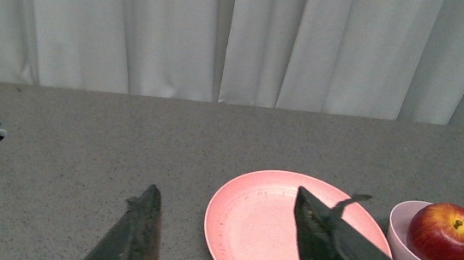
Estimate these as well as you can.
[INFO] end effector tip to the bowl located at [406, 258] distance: 40.8 centimetres.
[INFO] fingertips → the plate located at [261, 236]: 37.0 centimetres.
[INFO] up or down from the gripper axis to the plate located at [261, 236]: Down.
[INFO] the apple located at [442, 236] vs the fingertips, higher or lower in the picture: Lower.
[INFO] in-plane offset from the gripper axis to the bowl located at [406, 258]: 24.5 centimetres right; 26.2 centimetres down.
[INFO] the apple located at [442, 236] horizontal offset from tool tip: 28.0 centimetres right.
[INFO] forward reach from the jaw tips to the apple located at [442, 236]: 20.1 centimetres.
